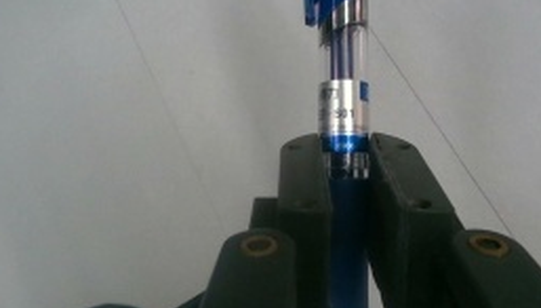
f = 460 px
Which of the spot at 1,93 and the spot at 375,266 is at the greater distance from the camera?
Answer: spot at 1,93
Estimate the true distance between the spot at 1,93 and the spot at 512,199. I need it in millimetres.
Answer: 216
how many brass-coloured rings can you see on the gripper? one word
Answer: Two
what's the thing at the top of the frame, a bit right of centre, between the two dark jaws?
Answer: It's a blue pen with a clear section and a printed label.
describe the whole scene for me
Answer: A dark two-jaw gripper comes in from the bottom of the frame with a blue pen held upright between its jaws. Behind it is a plain grey surface with a couple of thin diagonal lines, and nothing else stands out.
What's the distance from my viewpoint to the blue pen located at 339,62? I need it in millimetres.
Answer: 88
Can you tell how far the spot at 78,216 is from the camera? I need it in millimetres.
Answer: 187
